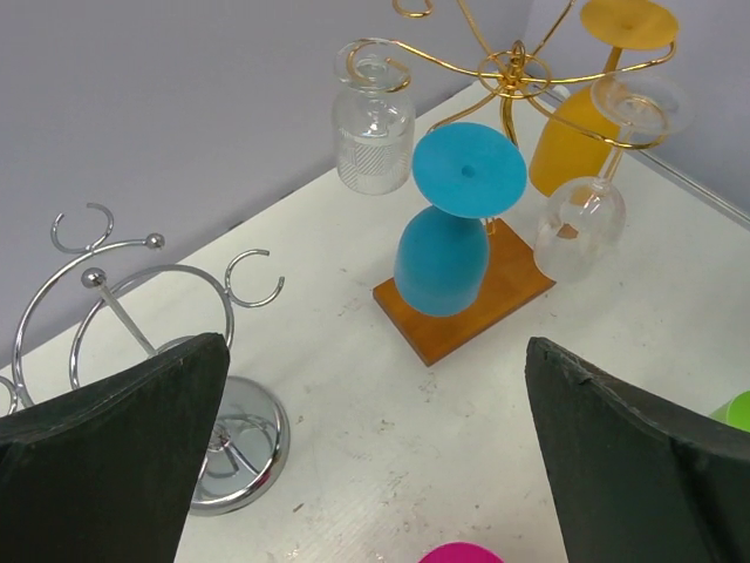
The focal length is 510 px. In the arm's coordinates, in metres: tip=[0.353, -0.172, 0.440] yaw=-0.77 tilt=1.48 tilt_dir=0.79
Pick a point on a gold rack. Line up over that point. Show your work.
Gold rack: pixel (510, 82)
Where the gripper would land: (374, 544)
Offset right in the image ≈ 0.100 m
Offset up in the image ≈ 0.289 m
Image right, in the arm's axes = (cos(yaw), sin(yaw)) = (cos(-0.77), sin(-0.77)) = (0.718, -0.696)
Image up, in the arm's axes = (-sin(yaw), cos(yaw)) = (0.696, 0.718)
Move = offset right × image right + offset up × image up = 0.100 × (0.718, -0.696) + 0.289 × (0.696, 0.718) = (0.273, 0.138) m
Goal = tip + move = (0.353, -0.172) + (0.273, 0.138) = (0.626, -0.034) m
Length of the move = √(0.273² + 0.138²) = 0.306 m
Lined up before moving (within 0.02 m)? 0.306 ≥ 0.02, so no
